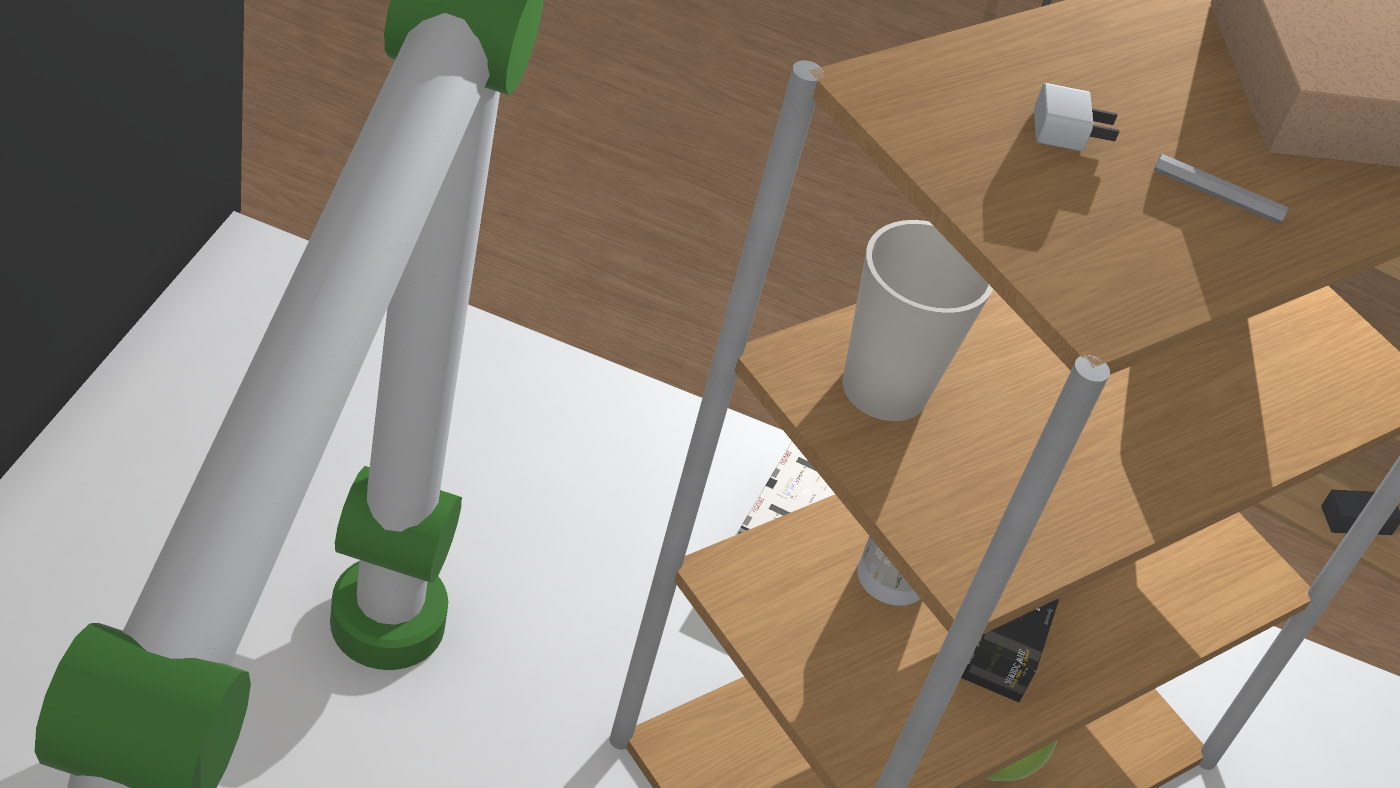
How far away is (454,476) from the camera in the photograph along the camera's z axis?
59.36 inches

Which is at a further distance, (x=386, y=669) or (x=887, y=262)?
(x=386, y=669)

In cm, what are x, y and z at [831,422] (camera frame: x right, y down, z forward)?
(7.2, 1.6, 106.0)

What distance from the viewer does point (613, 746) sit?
1.368 m

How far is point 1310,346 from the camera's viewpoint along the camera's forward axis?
3.860ft

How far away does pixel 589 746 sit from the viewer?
1.365m

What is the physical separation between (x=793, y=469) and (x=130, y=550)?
49.1cm

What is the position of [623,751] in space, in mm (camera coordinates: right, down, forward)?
(-54, 251, 1367)

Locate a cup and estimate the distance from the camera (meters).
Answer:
[904,330], 1.008 meters

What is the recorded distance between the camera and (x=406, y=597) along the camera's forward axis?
1344 millimetres

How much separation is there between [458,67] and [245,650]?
1.793 feet

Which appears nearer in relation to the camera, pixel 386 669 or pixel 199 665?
pixel 199 665

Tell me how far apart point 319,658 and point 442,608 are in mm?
93

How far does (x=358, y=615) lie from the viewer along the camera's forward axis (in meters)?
1.362

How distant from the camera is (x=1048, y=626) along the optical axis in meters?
1.199

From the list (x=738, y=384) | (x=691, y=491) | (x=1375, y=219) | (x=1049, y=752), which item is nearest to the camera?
(x=1375, y=219)

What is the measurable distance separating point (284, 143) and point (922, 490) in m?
2.011

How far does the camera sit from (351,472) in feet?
4.894
